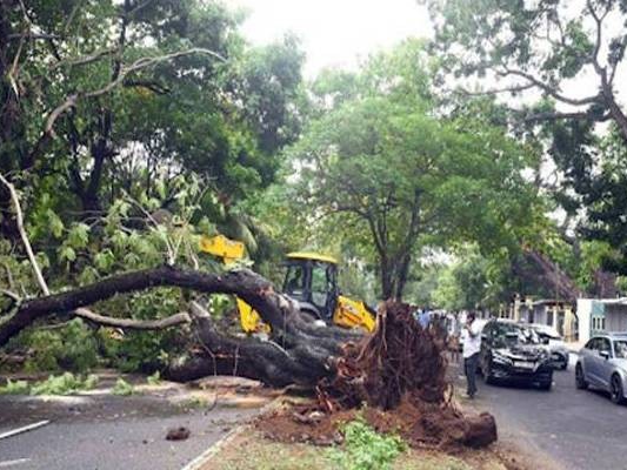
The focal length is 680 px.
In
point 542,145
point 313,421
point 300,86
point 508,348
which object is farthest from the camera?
point 300,86

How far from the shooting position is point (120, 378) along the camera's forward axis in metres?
13.4

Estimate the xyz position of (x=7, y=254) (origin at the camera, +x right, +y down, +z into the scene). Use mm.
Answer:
(-6367, 404, 14018)

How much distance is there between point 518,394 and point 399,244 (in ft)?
37.4

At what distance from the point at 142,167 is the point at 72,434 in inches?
654

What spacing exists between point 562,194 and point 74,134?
49.4 ft

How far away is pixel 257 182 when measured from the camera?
79.5 ft

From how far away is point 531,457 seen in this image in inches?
355

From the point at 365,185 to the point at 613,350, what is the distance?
8628 millimetres

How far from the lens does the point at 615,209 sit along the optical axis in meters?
19.2

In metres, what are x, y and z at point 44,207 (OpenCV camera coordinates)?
(-7.18, -0.74, 17.96)

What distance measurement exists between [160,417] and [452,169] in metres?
13.1

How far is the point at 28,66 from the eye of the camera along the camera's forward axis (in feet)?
51.5

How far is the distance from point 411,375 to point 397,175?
34.4ft

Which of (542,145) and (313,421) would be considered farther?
(542,145)

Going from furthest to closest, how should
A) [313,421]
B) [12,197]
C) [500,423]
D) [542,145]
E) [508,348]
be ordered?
[542,145]
[508,348]
[12,197]
[500,423]
[313,421]

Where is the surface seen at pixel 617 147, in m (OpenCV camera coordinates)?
(9.68, -2.80, 21.66)

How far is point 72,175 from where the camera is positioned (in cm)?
2126

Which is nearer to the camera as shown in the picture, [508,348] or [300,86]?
[508,348]

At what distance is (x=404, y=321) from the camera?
33.9 ft

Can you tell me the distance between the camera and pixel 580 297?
4342 cm

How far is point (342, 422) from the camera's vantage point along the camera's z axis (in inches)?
352

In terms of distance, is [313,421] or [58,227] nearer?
[313,421]
